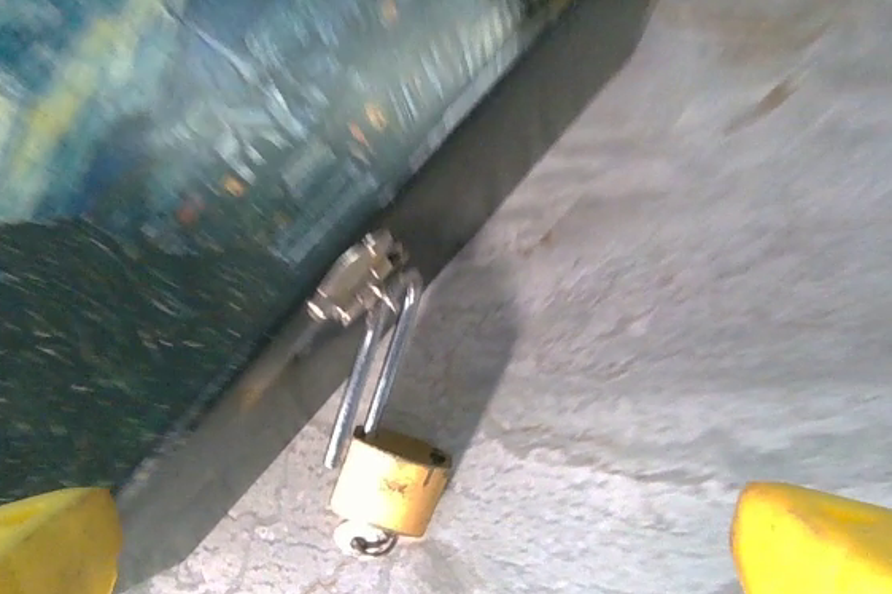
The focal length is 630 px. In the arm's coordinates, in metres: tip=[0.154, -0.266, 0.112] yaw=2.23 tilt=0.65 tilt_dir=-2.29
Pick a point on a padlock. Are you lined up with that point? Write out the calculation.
Padlock: pixel (390, 485)
Spot straight below the gripper: (468, 461)
Error right in the image ≈ -0.021 m
Error up in the image ≈ -0.005 m
Image right, in the arm's axes = (cos(yaw), sin(yaw)) = (cos(2.23), sin(2.23)) = (-0.612, 0.790)
Image up, in the arm's axes = (-sin(yaw), cos(yaw)) = (-0.790, -0.612)
Move = error right × image right + error up × image up = -0.021 × (-0.612, 0.790) + (-0.005) × (-0.790, -0.612) = (0.017, -0.014) m
Target = tip + move = (0.154, -0.266) + (0.017, -0.014) = (0.171, -0.280) m
Distance to move = √(0.017² + (-0.014)²) = 0.022 m
Lined up (within 0.02 m)? 0.022 ≥ 0.02, so no
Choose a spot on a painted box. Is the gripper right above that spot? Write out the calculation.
Painted box: pixel (85, 143)
Spot straight below the gripper: (468, 461)
Error right in the image ≈ -0.074 m
Error up in the image ≈ 0.073 m
Image right, in the arm's axes = (cos(yaw), sin(yaw)) = (cos(2.23), sin(2.23)) = (-0.612, 0.790)
Image up, in the arm's axes = (-sin(yaw), cos(yaw)) = (-0.790, -0.612)
Move = error right × image right + error up × image up = -0.074 × (-0.612, 0.790) + 0.073 × (-0.790, -0.612) = (-0.012, -0.103) m
Target = tip + move = (0.154, -0.266) + (-0.012, -0.103) = (0.142, -0.369) m
Distance to move = √((-0.012)² + (-0.103)²) = 0.104 m
Lined up (within 0.02 m)? 0.104 ≥ 0.02, so no
